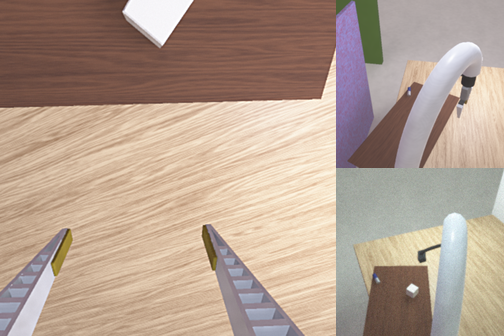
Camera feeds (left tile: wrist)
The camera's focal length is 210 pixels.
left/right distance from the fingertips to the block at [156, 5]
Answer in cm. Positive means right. +1.6
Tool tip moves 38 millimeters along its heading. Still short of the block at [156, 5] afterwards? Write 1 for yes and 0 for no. 1
